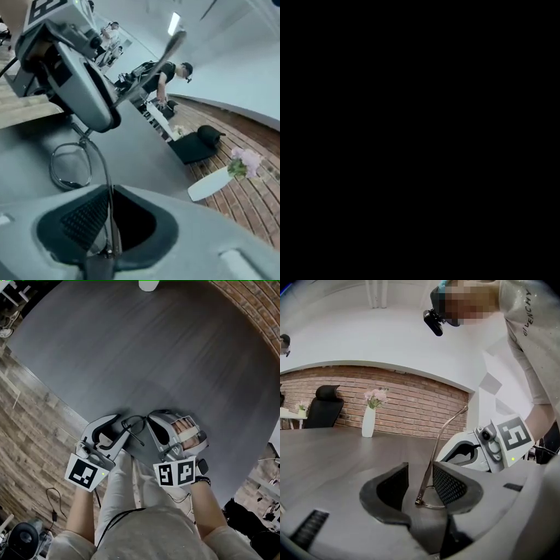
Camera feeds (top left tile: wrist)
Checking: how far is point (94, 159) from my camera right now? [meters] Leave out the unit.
0.156

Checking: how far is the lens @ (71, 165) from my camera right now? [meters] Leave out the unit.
0.116

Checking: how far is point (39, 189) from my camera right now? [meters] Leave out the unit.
0.070

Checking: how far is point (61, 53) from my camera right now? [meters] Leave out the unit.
0.071

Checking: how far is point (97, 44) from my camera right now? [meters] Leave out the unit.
0.122

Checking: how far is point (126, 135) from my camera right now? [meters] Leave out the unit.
0.306

